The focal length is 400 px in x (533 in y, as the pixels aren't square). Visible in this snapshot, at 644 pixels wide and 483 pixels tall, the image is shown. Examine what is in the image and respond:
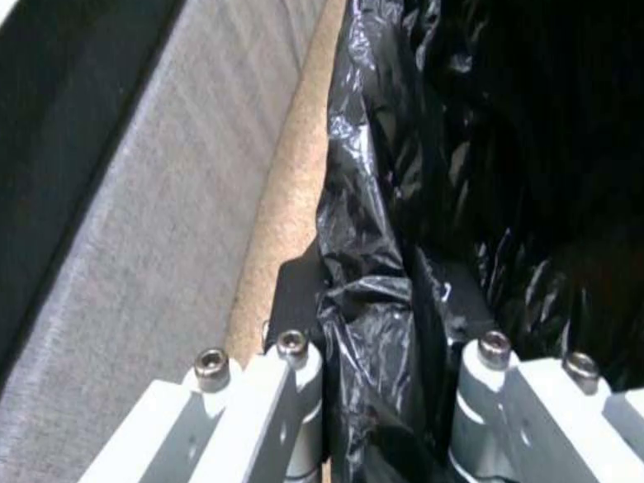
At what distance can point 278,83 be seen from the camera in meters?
0.495

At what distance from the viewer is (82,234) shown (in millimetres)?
276

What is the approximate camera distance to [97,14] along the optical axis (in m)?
0.283

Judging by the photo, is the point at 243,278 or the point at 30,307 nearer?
the point at 30,307

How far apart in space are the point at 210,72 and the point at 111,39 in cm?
10.7

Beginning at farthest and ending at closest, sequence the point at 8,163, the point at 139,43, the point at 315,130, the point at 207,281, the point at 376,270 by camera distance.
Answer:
the point at 315,130
the point at 207,281
the point at 139,43
the point at 8,163
the point at 376,270

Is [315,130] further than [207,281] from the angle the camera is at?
Yes

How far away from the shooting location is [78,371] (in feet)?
0.892

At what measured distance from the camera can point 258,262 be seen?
0.460 m

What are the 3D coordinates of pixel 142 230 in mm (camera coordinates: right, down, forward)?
(-141, -6, 320)

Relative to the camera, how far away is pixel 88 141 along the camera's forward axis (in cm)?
27.9

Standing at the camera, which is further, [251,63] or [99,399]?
[251,63]

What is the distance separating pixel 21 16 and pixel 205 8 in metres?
0.172

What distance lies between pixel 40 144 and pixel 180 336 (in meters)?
0.159

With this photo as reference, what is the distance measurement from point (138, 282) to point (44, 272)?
71mm

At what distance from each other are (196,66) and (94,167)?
129 millimetres

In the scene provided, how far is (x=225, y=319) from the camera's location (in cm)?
41.6

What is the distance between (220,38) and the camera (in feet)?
1.314

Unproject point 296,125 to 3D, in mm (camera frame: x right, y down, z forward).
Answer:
(-32, -112, 528)

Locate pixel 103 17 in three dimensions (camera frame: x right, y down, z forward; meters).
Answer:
(-0.152, -0.117, 0.287)

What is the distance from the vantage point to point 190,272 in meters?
0.368

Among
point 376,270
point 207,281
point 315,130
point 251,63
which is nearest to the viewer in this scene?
point 376,270

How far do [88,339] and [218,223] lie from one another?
5.97 inches
